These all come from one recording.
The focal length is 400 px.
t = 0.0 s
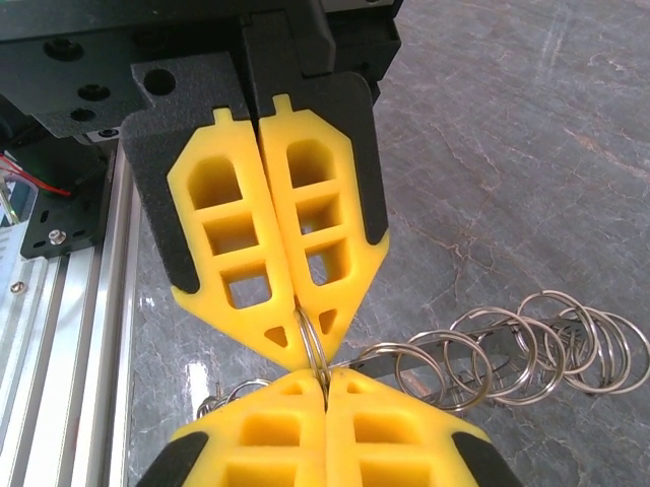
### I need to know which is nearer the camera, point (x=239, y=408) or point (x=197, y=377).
point (x=239, y=408)

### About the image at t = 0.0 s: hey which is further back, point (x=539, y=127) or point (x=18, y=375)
point (x=539, y=127)

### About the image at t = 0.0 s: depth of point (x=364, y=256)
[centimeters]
9.9

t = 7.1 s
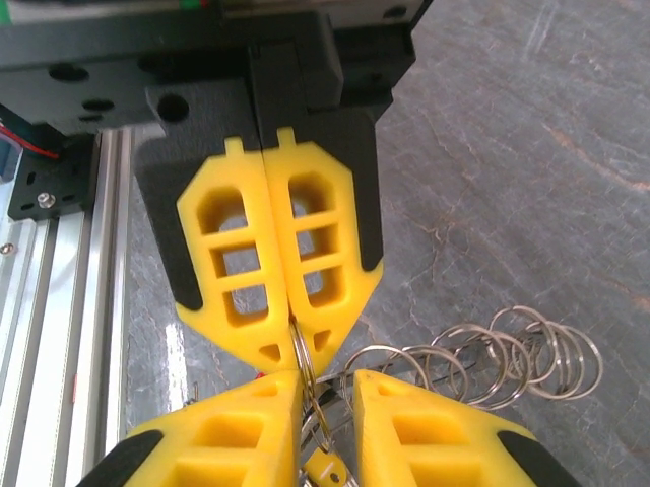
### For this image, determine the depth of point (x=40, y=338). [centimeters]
28.5

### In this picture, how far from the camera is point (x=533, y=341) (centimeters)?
25.6

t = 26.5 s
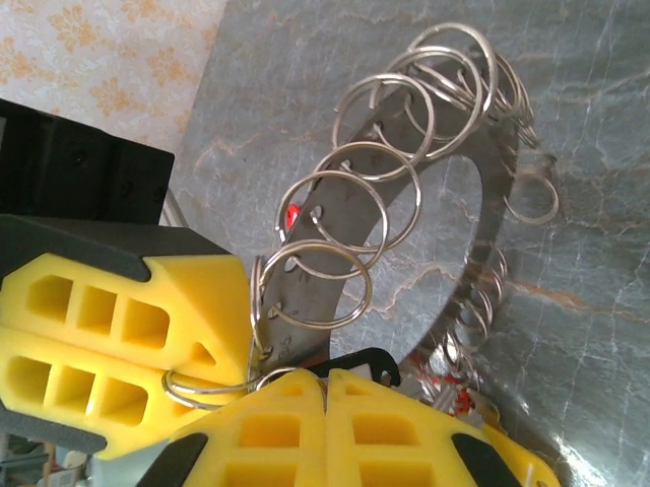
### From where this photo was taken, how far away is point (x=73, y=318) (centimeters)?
9.1

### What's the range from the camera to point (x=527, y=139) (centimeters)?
17.8

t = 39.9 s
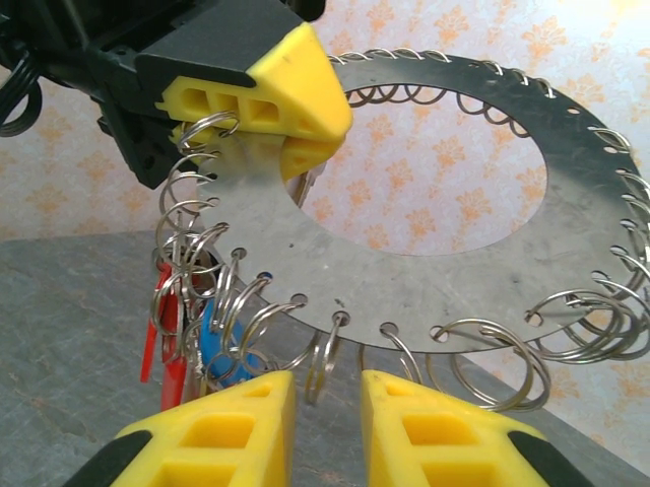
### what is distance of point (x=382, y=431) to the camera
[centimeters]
6.5

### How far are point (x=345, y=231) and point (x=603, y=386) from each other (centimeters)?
47.2

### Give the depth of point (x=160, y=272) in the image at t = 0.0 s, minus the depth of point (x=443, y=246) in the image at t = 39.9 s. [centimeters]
-34.0

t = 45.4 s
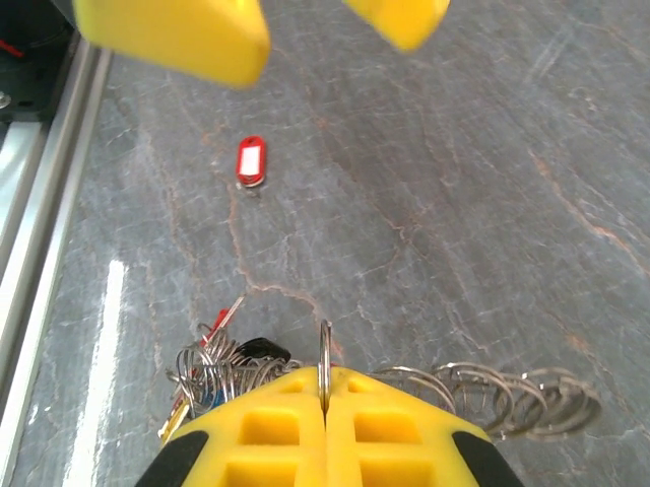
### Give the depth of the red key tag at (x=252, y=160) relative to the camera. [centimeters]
32.1

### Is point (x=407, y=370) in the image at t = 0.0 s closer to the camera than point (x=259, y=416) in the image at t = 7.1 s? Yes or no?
no

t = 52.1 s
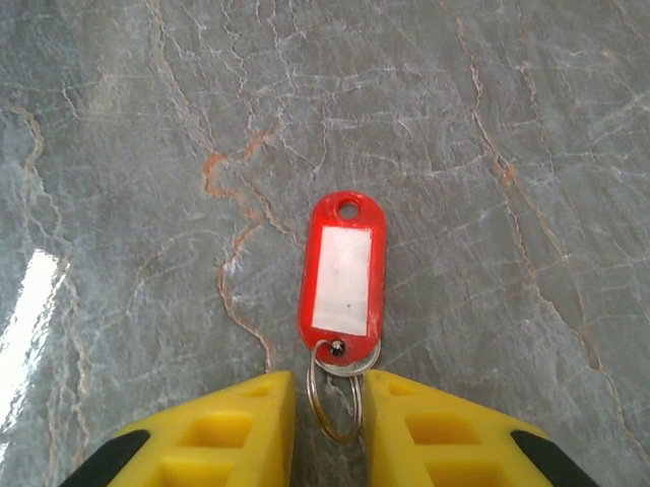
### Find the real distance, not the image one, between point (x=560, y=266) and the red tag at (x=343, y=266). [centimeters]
8.0

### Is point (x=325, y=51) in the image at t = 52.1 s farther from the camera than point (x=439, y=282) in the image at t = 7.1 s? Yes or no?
no

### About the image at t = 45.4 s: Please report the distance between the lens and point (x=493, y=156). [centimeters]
36.6

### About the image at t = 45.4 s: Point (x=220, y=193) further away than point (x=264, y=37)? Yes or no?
yes

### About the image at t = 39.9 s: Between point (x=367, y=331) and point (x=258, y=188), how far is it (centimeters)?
5.8

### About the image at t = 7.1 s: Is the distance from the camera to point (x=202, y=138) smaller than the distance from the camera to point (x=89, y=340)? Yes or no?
yes

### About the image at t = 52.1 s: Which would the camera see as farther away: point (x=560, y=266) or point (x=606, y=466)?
point (x=560, y=266)

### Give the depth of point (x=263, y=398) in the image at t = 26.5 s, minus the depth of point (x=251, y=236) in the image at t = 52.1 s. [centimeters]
-3.2

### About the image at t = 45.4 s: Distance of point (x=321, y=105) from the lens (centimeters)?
36.9

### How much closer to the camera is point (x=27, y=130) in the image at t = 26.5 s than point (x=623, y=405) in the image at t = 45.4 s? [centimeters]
15.5

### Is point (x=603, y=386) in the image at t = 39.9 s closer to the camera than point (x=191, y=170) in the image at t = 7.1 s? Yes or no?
no

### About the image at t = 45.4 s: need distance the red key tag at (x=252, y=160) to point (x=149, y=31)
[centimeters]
24.8

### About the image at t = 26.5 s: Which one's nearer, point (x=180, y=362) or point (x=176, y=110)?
point (x=180, y=362)

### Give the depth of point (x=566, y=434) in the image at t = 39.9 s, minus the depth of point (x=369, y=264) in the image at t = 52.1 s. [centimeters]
40.8

